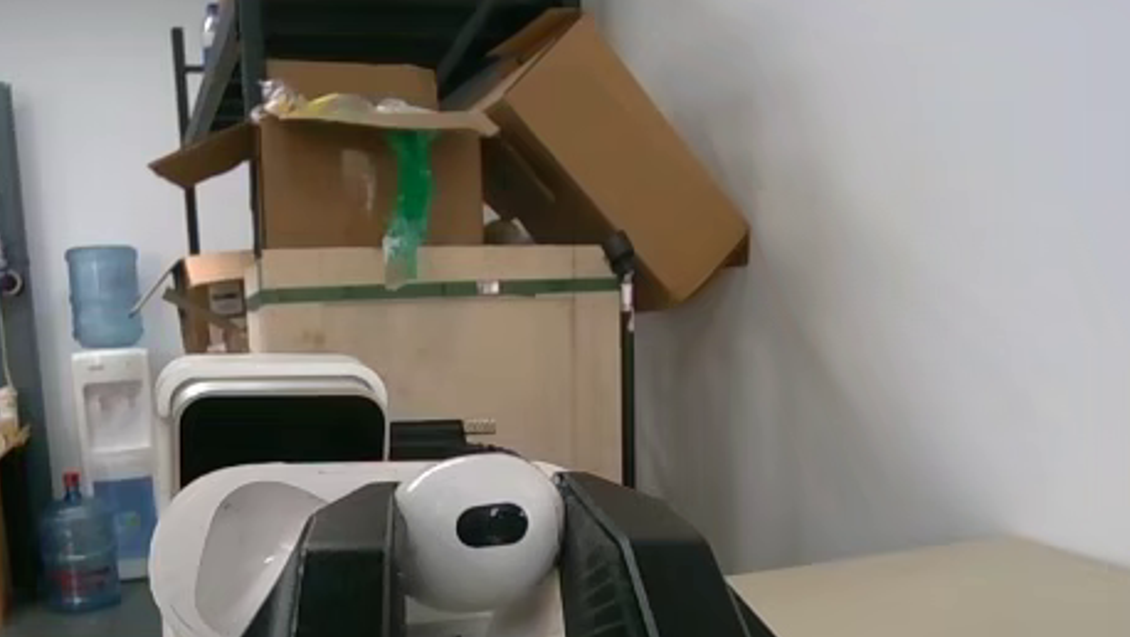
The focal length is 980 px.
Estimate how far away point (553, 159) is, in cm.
100.7
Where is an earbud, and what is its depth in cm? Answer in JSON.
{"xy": [482, 514], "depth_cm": 9.5}
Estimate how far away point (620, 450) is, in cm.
107.2
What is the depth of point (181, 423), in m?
0.187
